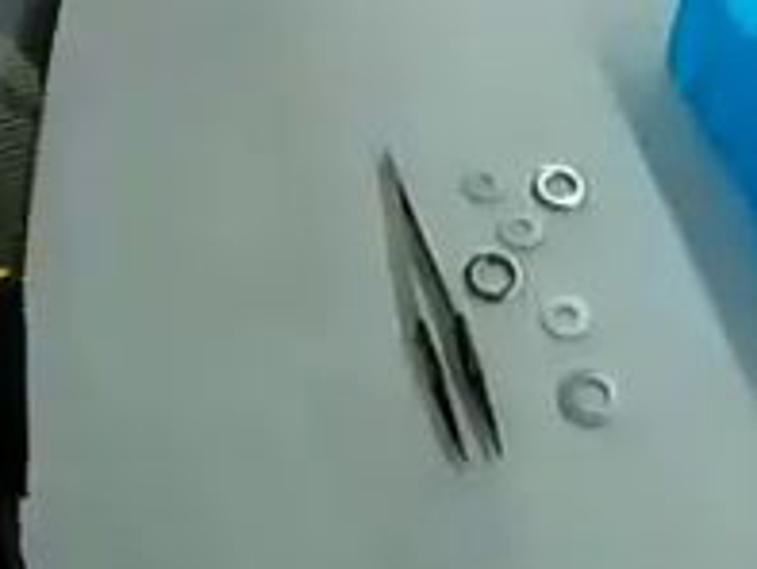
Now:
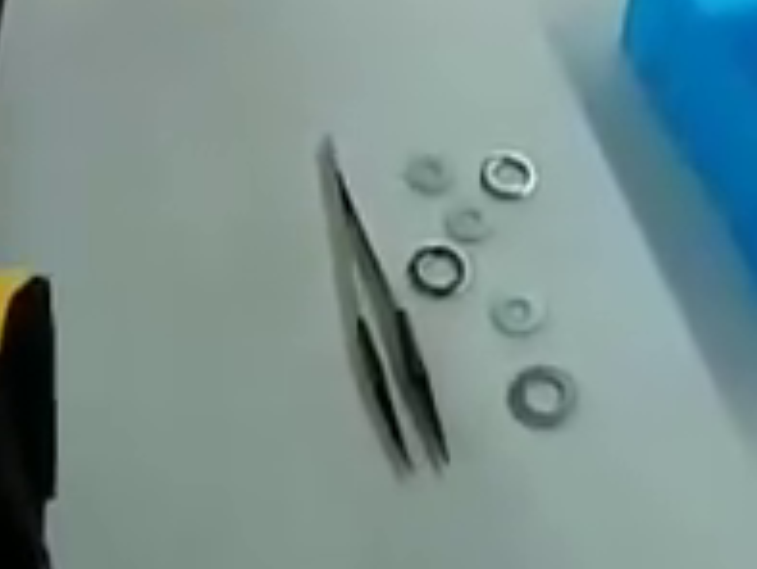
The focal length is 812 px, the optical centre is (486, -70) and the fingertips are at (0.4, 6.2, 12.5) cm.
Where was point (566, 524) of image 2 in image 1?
[607, 522]
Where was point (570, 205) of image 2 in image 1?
[617, 217]
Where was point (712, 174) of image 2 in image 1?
[753, 192]
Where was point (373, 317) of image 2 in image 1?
[432, 320]
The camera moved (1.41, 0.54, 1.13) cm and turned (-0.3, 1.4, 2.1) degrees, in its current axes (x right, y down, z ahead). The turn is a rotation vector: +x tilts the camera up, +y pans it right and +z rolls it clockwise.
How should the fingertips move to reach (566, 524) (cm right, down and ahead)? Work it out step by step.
Same point in image 1: (607, 522)
Lens distortion: too large to triangulate
Depth by eye ~ 16.8 cm
Right of the camera ~ 2.1 cm
Down from the camera ~ 15.3 cm
From the fingertips = (right, down, depth) - fingertips = (2.1, 15.3, 16.8) - (0.4, 6.2, 12.5) = (1.7, 9.1, 4.3) cm
Is that point where the fingertips would close? no
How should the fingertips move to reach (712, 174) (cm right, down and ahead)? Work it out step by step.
Same point in image 1: (753, 192)
Lens distortion: too large to triangulate
Depth by eye ~ 26.1 cm
Right of the camera ~ 7.7 cm
Down from the camera ~ 8.3 cm
From the fingertips = (right, down, depth) - fingertips = (7.7, 8.3, 26.1) - (0.4, 6.2, 12.5) = (7.3, 2.1, 13.6) cm
Is that point where the fingertips would close? no
